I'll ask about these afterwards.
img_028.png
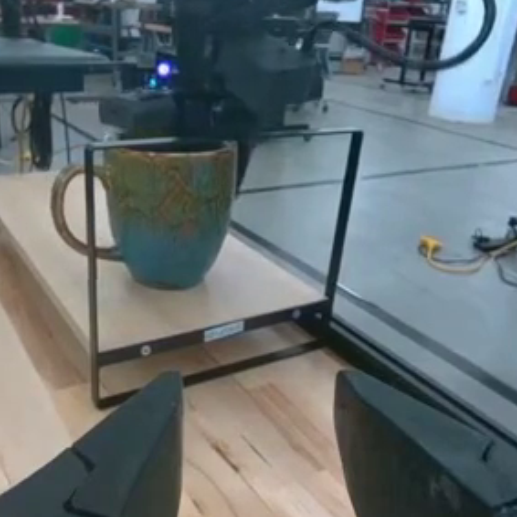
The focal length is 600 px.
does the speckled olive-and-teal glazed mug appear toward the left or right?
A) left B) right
A
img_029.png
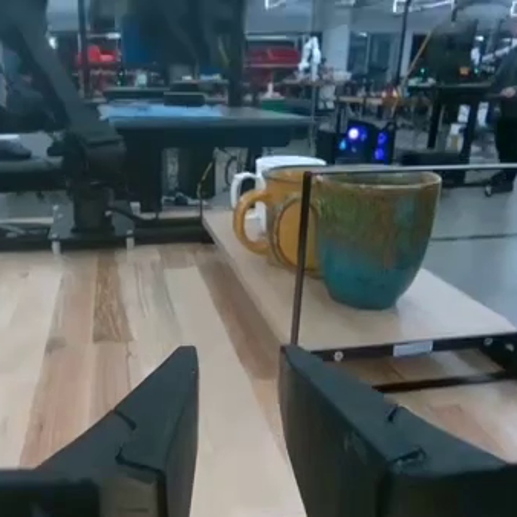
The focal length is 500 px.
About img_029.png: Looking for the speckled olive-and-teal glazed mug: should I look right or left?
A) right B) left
A
